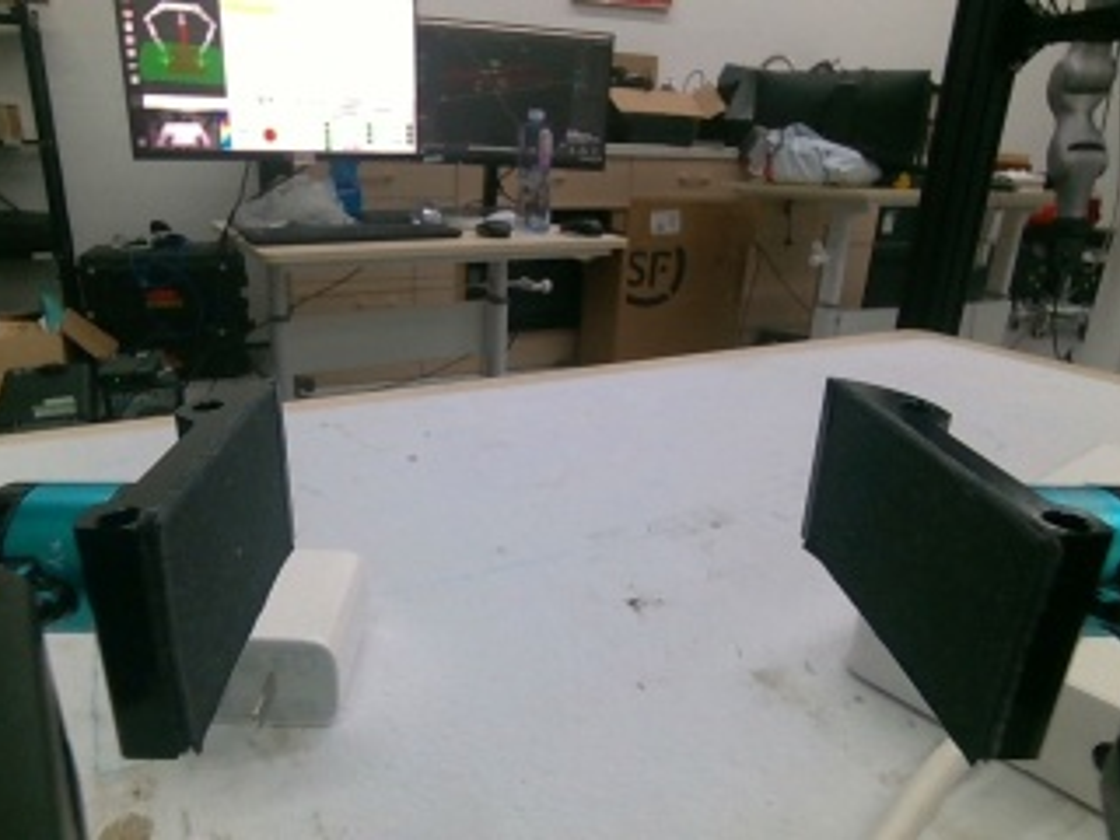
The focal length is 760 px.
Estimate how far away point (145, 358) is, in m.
1.713
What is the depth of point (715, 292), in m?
2.788
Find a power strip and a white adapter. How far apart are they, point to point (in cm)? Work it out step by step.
Power strip: pixel (1104, 673), depth ≈ 18.3 cm
White adapter: pixel (295, 666), depth ≈ 19.7 cm
Offset across the image ≈ 19.9 cm
Depth offset = 19.7 - 18.3 = 1.4 cm
Distance = sqrt(offset across the image^2 + depth offset^2) = sqrt(19.9^2 + 1.4^2) = 19.9 cm
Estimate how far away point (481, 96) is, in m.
1.803
